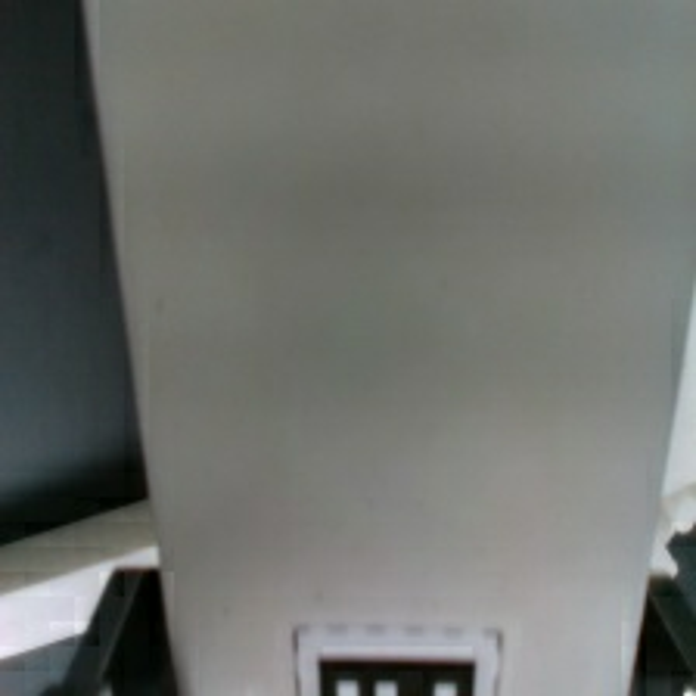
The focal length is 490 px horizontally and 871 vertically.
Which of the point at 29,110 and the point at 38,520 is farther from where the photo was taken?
the point at 38,520

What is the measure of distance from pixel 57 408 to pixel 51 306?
0.03m

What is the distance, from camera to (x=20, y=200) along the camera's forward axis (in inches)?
9.17

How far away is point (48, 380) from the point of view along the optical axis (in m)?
0.25

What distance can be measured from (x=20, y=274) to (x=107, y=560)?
9.0 centimetres

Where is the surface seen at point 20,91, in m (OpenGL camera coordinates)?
(-0.151, 0.064, -0.223)

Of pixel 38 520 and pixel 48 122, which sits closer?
pixel 48 122

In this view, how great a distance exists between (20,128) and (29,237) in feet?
0.10

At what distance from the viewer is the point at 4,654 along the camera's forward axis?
0.26m

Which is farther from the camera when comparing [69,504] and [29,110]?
[69,504]

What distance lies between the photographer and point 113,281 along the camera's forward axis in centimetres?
24.3

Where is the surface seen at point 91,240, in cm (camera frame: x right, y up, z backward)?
(-12.6, 2.8, -23.9)

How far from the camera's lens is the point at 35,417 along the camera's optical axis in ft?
0.83

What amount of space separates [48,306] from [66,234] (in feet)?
0.08

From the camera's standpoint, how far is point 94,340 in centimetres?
24.8

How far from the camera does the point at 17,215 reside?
0.23 metres

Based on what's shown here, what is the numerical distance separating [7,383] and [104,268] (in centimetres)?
6.3

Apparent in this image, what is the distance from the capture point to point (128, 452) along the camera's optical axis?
26.2 cm

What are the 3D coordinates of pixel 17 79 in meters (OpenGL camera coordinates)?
(-0.152, 0.067, -0.222)

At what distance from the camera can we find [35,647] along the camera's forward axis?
0.886 feet

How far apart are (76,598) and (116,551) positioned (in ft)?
0.09
